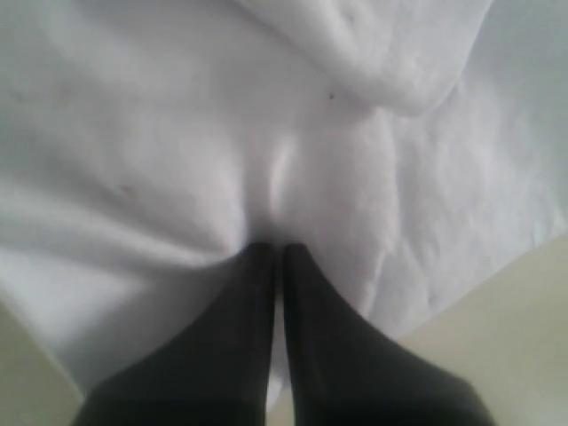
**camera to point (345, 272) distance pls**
144 millimetres.

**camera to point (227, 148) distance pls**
119 millimetres.

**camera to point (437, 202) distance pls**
148 millimetres.

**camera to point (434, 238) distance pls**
152 millimetres.

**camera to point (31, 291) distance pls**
108 millimetres.

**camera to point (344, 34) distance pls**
117 millimetres.

